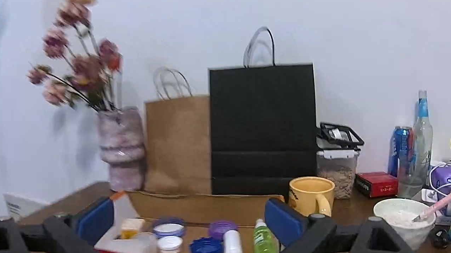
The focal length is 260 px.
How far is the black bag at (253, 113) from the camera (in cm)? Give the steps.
Physical span ≈ 24.4 cm
Edge pixels: (210, 114), (315, 112)
Span in the image = √((315 - 210)² + (114 - 112)²) = 105 px
Distance = focal length × physical span / span in the image = 260 × 24.4 / 105 = 60.4 cm
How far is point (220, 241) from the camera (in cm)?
41.2
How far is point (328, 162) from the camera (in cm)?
55.3
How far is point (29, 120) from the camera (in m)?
0.99
